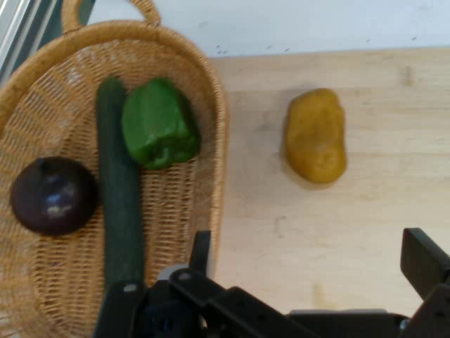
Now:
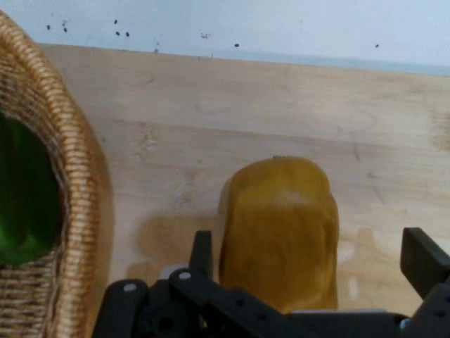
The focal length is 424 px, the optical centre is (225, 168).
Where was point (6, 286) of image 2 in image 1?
[173, 178]
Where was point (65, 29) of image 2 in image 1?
hidden
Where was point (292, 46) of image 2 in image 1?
[316, 47]
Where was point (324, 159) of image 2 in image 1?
[337, 99]
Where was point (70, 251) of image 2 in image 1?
[217, 125]
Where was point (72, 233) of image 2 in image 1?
[217, 119]
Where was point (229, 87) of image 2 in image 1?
[281, 70]
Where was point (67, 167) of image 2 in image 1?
[212, 93]
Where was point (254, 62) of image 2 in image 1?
[294, 55]
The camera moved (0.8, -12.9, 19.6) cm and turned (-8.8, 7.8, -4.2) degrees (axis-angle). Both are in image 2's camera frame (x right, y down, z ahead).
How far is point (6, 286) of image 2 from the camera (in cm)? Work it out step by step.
Same point in image 1: (173, 178)
Lens distortion: small
Corrected for the turn = (173, 178) rotated by (8.8, -7.8, 4.2) degrees = (114, 106)
Shift in y = 106 - 286 = -180 px
Pixels from centre = 106 - 168 = -62 px
Depth = (focal length * move down - pixels from centre * move ahead) / shift = (424 * (-12.9) - (-62) * 19.6) / (-180) = (-5469.6 - (-1215.2)) / (-180) = -4254.4 / (-180) = 23.6 cm
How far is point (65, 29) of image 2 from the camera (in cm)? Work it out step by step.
Same point in image 1: hidden, so can't triangulate
Estimated depth ≈ 29.9 cm
